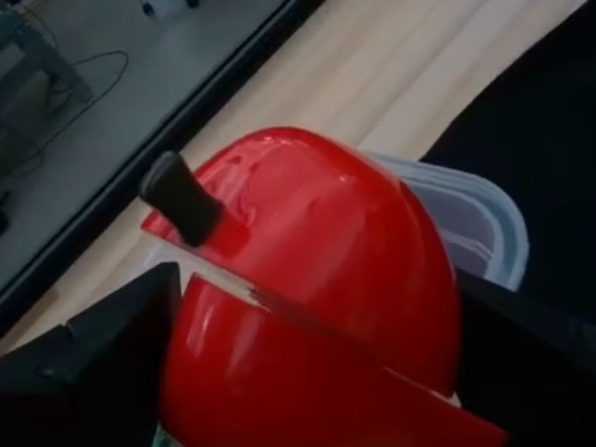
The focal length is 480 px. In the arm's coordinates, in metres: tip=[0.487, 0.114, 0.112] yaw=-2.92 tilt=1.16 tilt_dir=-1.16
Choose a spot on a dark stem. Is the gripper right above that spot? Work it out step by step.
Dark stem: pixel (181, 201)
Spot straight below the gripper: (305, 290)
Offset right in the picture ≈ -0.007 m
Offset up in the picture ≈ -0.007 m (as if seen from straight overhead; perspective puts the point's pixel above the landing spot)
Picture right, in the arm's axes = (cos(yaw), sin(yaw)) = (cos(-2.92), sin(-2.92)) = (-0.976, -0.220)
Picture up, in the arm's axes = (-sin(yaw), cos(yaw)) = (0.220, -0.976)
Move = offset right · picture right + offset up · picture up = -0.007 · (-0.976, -0.220) + (-0.007) · (0.220, -0.976) = (0.005, 0.008) m
Goal = tip + move = (0.487, 0.114) + (0.005, 0.008) = (0.492, 0.122) m
Length of the move = √(0.005² + 0.008²) = 0.009 m
Lined up (within 0.02 m)? 0.009 < 0.02, so yes
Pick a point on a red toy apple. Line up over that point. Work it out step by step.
Red toy apple: pixel (303, 276)
Spot straight below the gripper: (305, 290)
Offset right in the picture ≈ 0.010 m
Offset up in the picture ≈ -0.020 m (as if seen from straight overhead; perspective puts the point's pixel above the landing spot)
Picture right, in the arm's axes = (cos(yaw), sin(yaw)) = (cos(-2.92), sin(-2.92)) = (-0.976, -0.220)
Picture up, in the arm's axes = (-sin(yaw), cos(yaw)) = (0.220, -0.976)
Move = offset right · picture right + offset up · picture up = 0.010 · (-0.976, -0.220) + (-0.020) · (0.220, -0.976) = (-0.014, 0.017) m
Goal = tip + move = (0.487, 0.114) + (-0.014, 0.017) = (0.473, 0.131) m
Length of the move = √((-0.014)² + 0.017²) = 0.022 m
Lined up before moving (within 0.02 m)? 0.022 ≥ 0.02, so no
